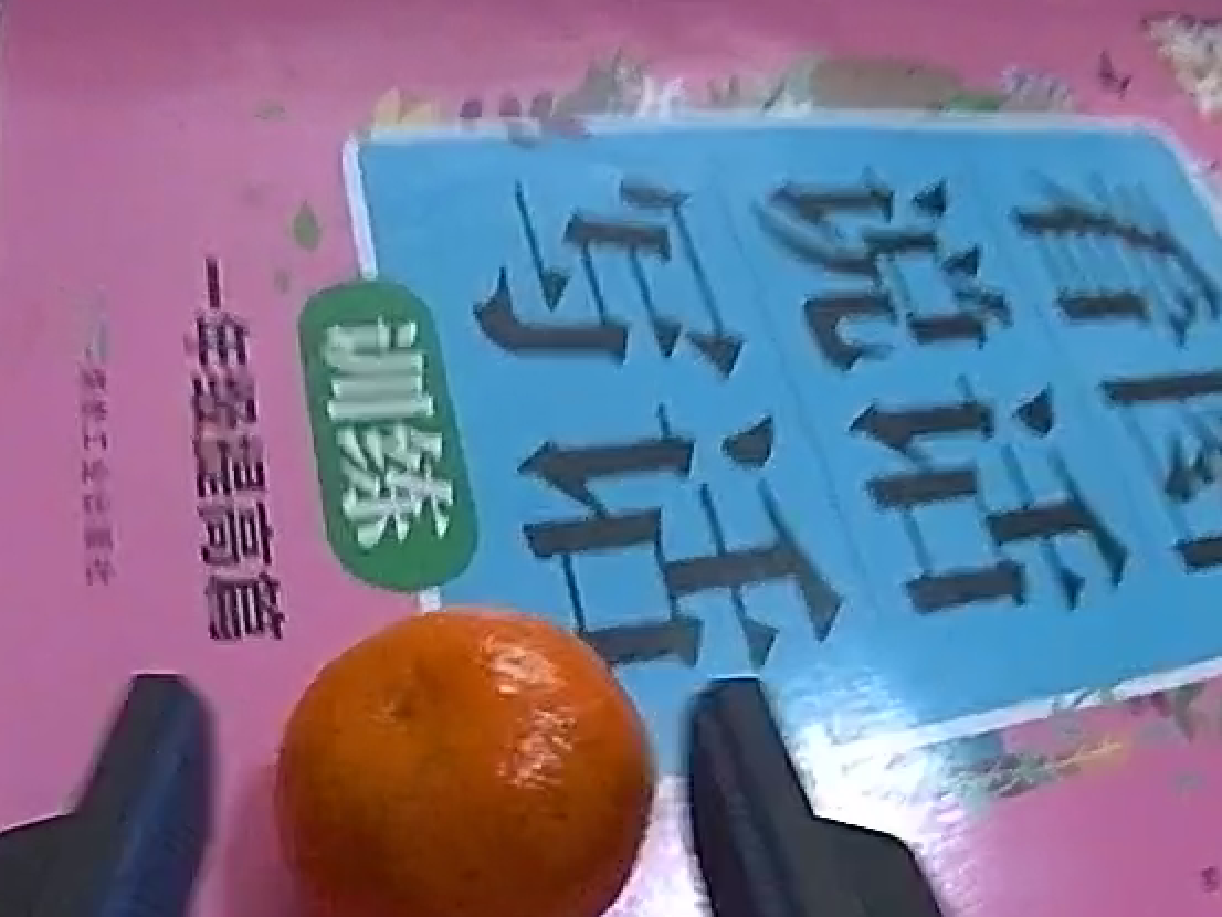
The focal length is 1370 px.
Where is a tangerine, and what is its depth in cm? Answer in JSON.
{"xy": [462, 774], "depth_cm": 12.5}
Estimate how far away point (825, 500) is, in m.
0.187
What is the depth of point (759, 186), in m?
0.223
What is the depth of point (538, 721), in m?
0.128
